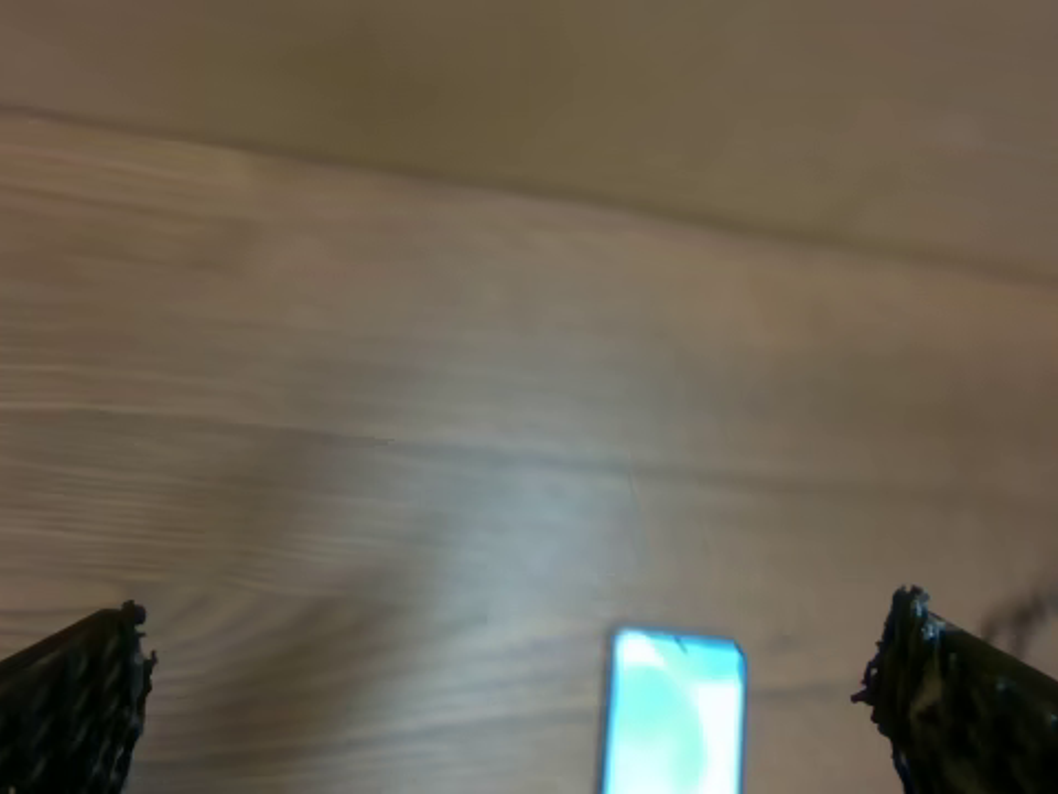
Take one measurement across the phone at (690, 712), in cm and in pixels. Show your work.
Physical size: about 7.6 cm
Opposite edges: (607, 709), (744, 715)
Apparent size = sqrt((744 - 607)^2 + (715 - 709)^2) = 137 px
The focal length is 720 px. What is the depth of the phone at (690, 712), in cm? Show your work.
Depth = focal length * physical size / apparent size = 720 * 7.6 / 137 = 39.9 cm
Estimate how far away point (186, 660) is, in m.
0.36
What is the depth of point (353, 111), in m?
0.39
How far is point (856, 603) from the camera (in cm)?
42.2
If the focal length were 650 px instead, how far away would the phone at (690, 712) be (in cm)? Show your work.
Depth = focal length * physical size / apparent size = 650 * 7.6 / 137 = 36.1 cm
